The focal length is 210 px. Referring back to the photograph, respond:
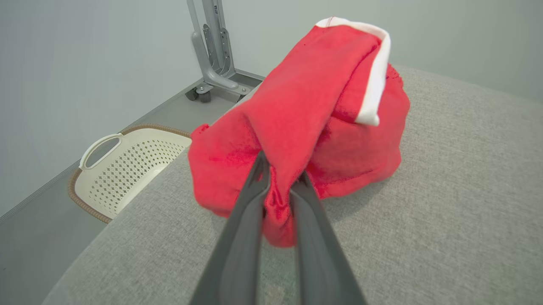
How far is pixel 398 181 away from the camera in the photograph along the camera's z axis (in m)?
0.17

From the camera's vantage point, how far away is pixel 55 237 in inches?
19.67

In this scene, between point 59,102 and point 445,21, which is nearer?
point 445,21

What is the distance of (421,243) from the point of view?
0.13m

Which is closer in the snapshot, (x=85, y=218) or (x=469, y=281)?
(x=469, y=281)

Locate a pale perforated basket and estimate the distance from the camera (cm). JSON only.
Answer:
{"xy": [127, 165], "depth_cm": 57.6}

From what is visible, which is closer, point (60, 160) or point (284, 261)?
point (284, 261)

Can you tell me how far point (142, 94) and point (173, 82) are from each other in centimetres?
11.8

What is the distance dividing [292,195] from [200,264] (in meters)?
0.10

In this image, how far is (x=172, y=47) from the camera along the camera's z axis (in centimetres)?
69.0

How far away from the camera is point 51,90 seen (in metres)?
0.47

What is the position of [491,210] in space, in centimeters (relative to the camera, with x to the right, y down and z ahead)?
(16.1, 4.8, 14.4)

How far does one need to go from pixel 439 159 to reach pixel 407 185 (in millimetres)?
46

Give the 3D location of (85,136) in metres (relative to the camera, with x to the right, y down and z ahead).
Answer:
(-0.527, -0.027, 0.577)

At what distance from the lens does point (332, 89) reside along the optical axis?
0.323 feet

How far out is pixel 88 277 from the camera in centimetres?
13.6

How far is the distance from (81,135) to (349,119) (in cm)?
73.6

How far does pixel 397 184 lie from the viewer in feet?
0.54
